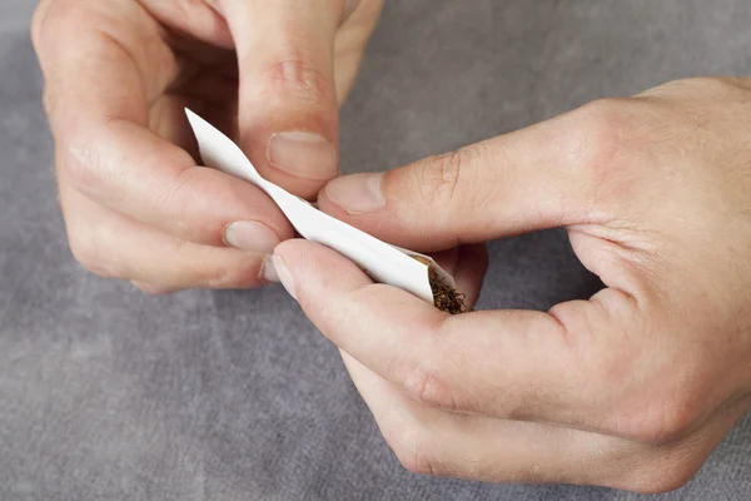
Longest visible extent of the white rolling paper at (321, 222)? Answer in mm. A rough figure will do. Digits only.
66
